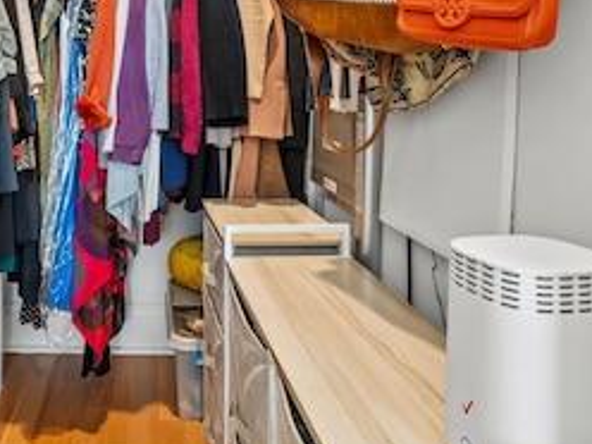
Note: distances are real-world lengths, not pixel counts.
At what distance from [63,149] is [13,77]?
2.13ft

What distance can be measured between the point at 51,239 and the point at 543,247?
5.97ft

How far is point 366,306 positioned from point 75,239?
1213 millimetres

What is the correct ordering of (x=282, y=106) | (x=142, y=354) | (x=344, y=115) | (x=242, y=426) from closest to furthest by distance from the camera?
1. (x=242, y=426)
2. (x=344, y=115)
3. (x=282, y=106)
4. (x=142, y=354)

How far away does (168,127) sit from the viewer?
202 centimetres

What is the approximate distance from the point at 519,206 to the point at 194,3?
1.31 m

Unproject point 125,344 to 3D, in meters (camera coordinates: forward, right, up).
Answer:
(2.76, -0.70, -0.49)

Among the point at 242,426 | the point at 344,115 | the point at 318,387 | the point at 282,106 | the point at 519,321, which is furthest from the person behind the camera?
the point at 282,106

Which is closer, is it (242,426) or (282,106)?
(242,426)

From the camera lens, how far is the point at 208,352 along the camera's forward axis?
199cm

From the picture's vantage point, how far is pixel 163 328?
2802 millimetres

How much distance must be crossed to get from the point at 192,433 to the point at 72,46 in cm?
132

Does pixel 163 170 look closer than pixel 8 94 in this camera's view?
No

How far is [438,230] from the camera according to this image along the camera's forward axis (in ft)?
4.14

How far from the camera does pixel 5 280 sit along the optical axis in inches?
97.6

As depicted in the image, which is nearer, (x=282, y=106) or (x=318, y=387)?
(x=318, y=387)

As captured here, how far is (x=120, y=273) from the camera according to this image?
2408mm

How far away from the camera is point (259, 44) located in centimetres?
204

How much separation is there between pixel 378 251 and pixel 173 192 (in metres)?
0.89

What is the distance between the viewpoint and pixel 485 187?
1.11m

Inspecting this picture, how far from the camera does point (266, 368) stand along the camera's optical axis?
3.83 ft

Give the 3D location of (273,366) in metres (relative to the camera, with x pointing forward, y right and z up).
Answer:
(1.12, -0.05, -0.22)

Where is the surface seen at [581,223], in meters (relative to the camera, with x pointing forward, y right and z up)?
(0.92, 0.33, 0.01)
